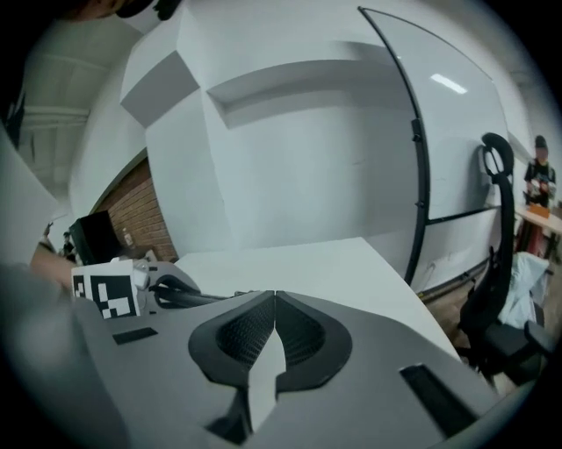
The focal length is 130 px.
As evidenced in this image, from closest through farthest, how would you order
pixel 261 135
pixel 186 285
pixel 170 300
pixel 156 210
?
pixel 170 300 → pixel 186 285 → pixel 261 135 → pixel 156 210

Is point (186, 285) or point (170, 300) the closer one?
point (170, 300)

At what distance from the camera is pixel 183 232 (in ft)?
1.89

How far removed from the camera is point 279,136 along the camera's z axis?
1.770ft

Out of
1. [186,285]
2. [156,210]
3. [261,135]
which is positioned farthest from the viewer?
[156,210]

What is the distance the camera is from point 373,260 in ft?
1.02

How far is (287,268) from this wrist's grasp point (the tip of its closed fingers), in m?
0.27

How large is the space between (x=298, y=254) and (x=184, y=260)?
509 millimetres

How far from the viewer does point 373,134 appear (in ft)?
1.53

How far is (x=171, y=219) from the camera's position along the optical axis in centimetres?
56.8

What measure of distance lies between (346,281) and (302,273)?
0.372 ft

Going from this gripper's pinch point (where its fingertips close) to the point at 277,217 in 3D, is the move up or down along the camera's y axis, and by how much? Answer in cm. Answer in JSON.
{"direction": "up", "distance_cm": 8.2}

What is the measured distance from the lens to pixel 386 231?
1.935 feet

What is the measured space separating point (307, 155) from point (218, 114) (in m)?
0.46

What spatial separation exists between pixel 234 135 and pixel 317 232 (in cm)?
64.1

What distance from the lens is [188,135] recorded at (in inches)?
16.72

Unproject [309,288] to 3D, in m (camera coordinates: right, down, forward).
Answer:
(0.071, 0.148, 0.281)

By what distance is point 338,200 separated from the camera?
589mm

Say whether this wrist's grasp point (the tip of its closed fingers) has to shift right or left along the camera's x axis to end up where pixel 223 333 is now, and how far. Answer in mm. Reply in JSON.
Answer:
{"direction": "left", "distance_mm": 20}

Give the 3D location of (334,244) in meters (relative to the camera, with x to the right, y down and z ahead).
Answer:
(0.193, 0.071, 0.436)

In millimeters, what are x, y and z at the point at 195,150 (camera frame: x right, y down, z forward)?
(-333, -295, 443)

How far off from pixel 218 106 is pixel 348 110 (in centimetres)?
60.6

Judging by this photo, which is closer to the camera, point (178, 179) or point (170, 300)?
point (170, 300)

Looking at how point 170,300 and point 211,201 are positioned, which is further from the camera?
point 211,201

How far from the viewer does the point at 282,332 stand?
0.285 ft

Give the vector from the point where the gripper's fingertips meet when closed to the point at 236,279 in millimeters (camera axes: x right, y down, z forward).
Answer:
(-113, 108, 252)

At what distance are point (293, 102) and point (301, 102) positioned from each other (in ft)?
0.12
